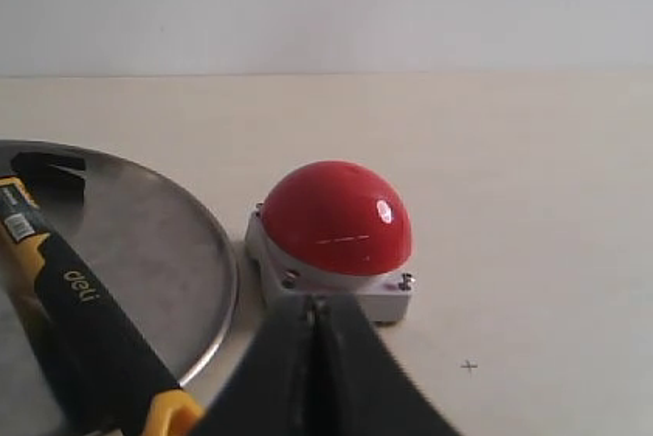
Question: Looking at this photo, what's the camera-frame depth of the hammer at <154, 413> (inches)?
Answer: About 12.2 inches from the camera.

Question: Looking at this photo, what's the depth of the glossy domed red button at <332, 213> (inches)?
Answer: 17.3 inches.

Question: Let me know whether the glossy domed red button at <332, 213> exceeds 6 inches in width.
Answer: No.

